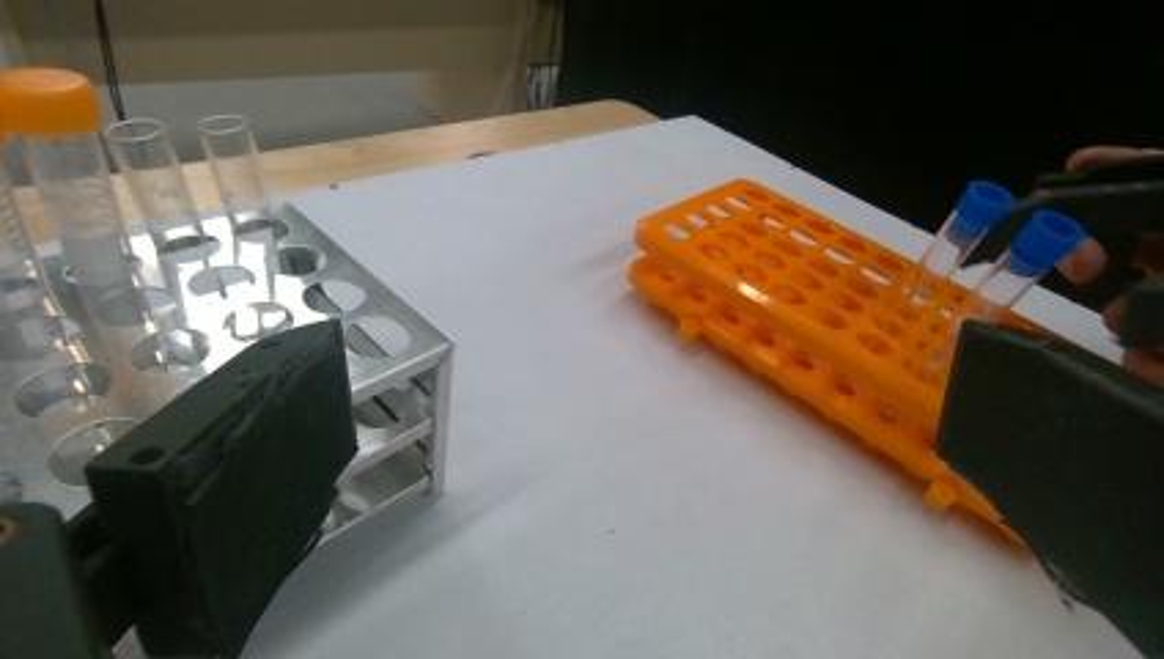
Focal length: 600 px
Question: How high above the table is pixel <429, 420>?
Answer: about 4.4 centimeters

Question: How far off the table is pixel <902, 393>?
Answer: about 4.4 centimeters

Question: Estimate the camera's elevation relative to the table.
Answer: about 19.9 centimeters

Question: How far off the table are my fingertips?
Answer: about 12.9 centimeters

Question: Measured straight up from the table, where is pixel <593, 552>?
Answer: about 0.0 centimeters

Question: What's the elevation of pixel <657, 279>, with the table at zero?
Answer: about 2.1 centimeters

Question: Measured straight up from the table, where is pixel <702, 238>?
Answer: about 4.8 centimeters

